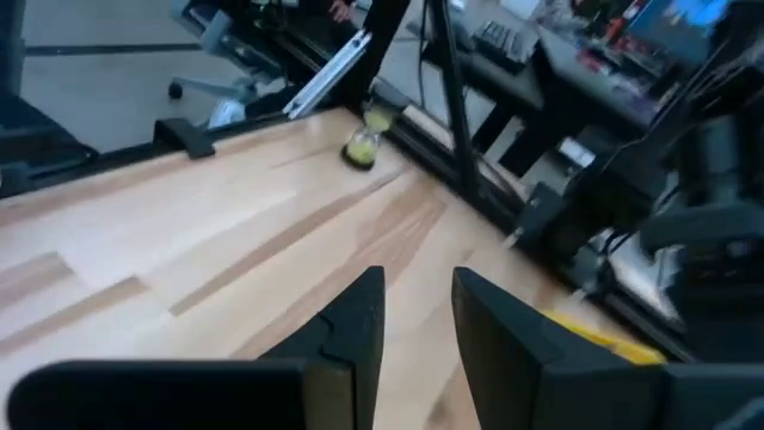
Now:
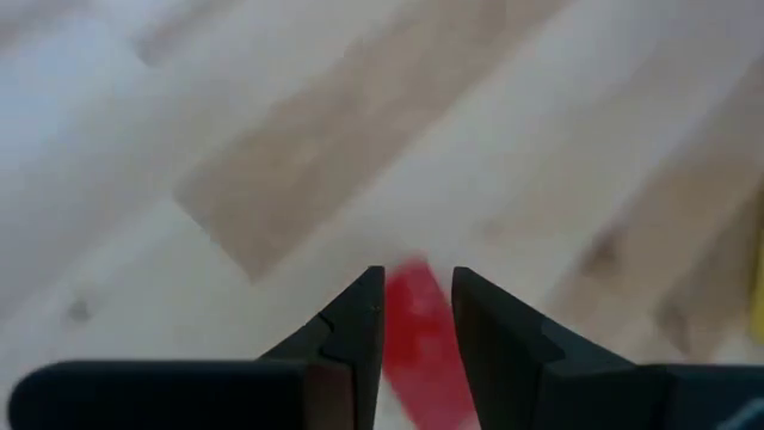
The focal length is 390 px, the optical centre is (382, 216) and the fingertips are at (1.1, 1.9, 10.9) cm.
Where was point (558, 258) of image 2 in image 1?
[415, 414]
